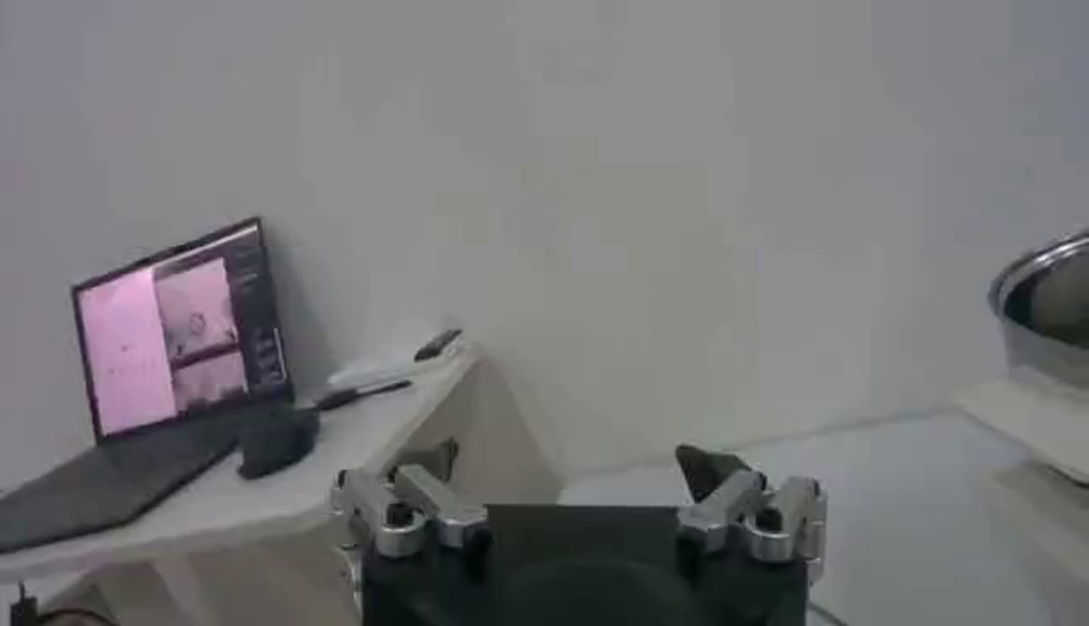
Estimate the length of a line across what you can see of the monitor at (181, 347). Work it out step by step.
Actual span ≈ 23.8 cm
Edge pixels: (161, 253), (196, 414)
Span in the image = sqrt((196 - 161)^2 + (414 - 253)^2) = 165 px
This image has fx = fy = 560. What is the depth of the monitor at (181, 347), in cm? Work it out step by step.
Depth = focal length * actual span / span in the image = 560 * 23.8 / 165 = 80.8 cm
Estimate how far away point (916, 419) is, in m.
0.61
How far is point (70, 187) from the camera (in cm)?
83.5
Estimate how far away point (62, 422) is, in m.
0.95
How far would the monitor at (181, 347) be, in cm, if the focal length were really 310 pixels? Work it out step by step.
Depth = focal length * actual span / span in the image = 310 * 23.8 / 165 = 44.7 cm
